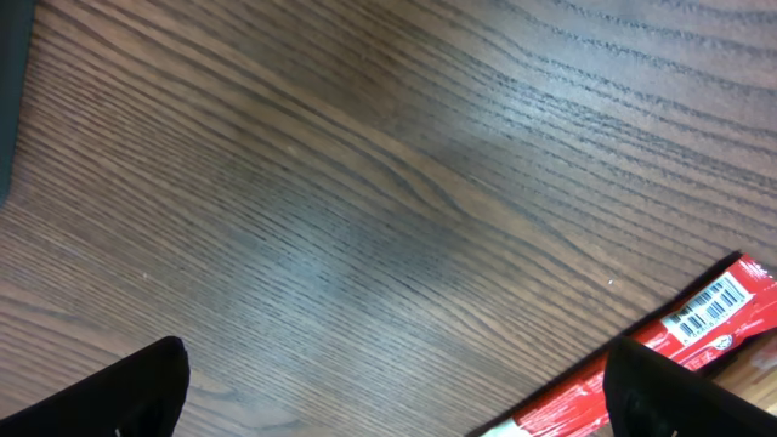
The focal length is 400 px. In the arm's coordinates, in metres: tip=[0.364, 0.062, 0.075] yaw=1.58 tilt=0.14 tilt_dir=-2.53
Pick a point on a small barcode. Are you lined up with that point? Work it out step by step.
Small barcode: pixel (713, 305)
Where the gripper would land: (403, 234)
Gap right in the picture ≈ 0.132 m
Gap up in the picture ≈ -0.024 m
Picture right, in the arm's axes = (cos(yaw), sin(yaw)) = (cos(1.58), sin(1.58)) = (-0.009, 1.000)
Picture up, in the arm's axes = (-sin(yaw), cos(yaw)) = (-1.000, -0.009)
Move = gap right · picture right + gap up · picture up = 0.132 · (-0.009, 1.000) + (-0.024) · (-1.000, -0.009) = (0.023, 0.132) m
Goal = tip + move = (0.364, 0.062) + (0.023, 0.132) = (0.387, 0.194) m
Length of the move = √(0.023² + 0.132²) = 0.134 m
Lined up (within 0.02 m)? 0.134 ≥ 0.02, so no
